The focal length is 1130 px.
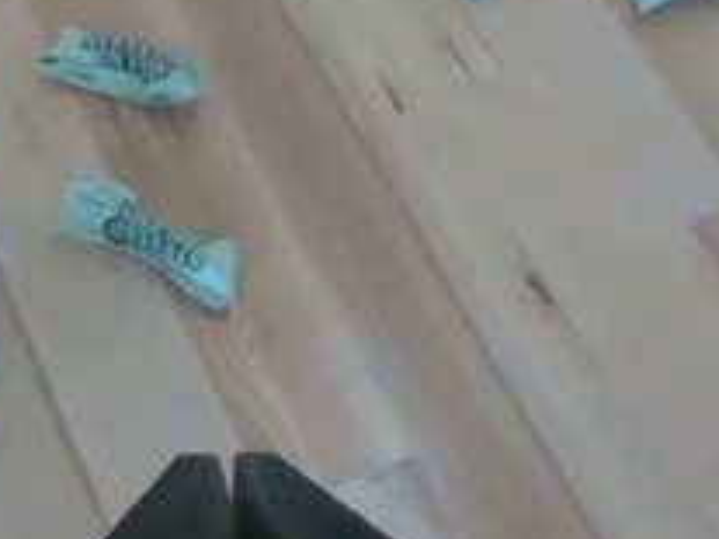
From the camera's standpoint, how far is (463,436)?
0.337 m

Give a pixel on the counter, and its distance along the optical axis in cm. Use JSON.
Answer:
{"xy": [394, 192], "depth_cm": 36.4}

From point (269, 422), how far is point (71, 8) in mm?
156

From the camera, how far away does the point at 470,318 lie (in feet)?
1.154

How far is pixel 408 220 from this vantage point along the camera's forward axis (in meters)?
0.361

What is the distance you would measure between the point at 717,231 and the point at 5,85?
228 mm

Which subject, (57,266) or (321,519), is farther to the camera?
(57,266)

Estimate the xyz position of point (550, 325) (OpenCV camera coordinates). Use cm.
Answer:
(5.4, 1.7, 35.5)

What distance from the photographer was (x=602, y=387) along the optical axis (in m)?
0.350

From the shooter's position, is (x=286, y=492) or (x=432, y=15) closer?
(x=286, y=492)

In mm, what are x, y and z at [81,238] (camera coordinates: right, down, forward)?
(-85, -10, 335)

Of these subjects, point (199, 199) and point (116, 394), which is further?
point (199, 199)

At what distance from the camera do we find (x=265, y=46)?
0.377 metres

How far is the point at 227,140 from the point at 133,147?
0.099 feet

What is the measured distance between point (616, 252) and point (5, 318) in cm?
18.7

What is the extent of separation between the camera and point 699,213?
0.376m

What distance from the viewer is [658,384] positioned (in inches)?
13.89

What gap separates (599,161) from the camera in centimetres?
37.8
